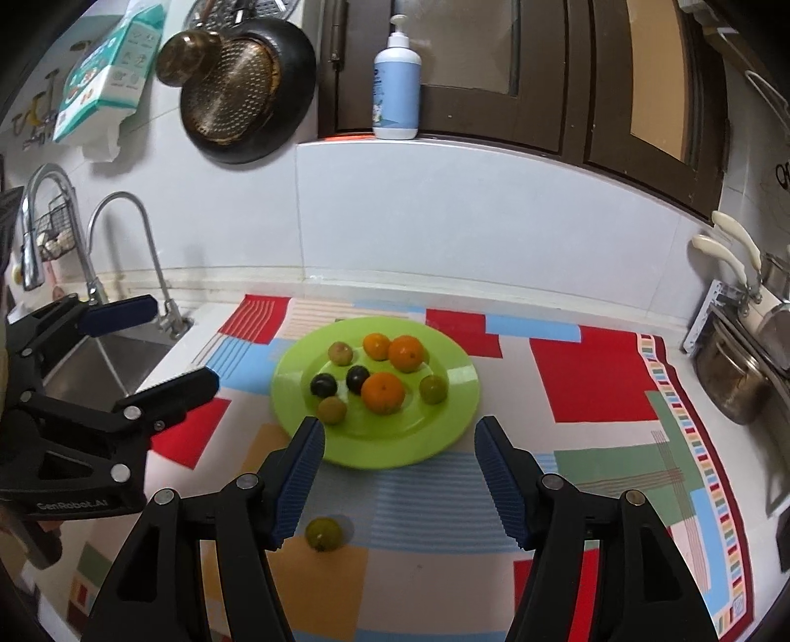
Input: If the faucet were moved to the other side of the loose green fruit near (323, 534), which way would it travel in the picture, right or left?
Output: right
Input: Reading this photo left to right like a line of text, which comes first, the loose green fruit near (323, 534) or the faucet?
Output: the faucet
Input: With equal real widths, which would appear narrower in the image: the faucet or the loose green fruit near (323, 534)?
Output: the faucet
Input: If the rule is 'grab the faucet unless it is farther from the camera than the loose green fruit near (323, 534)', should the faucet be grabbed?
Output: no
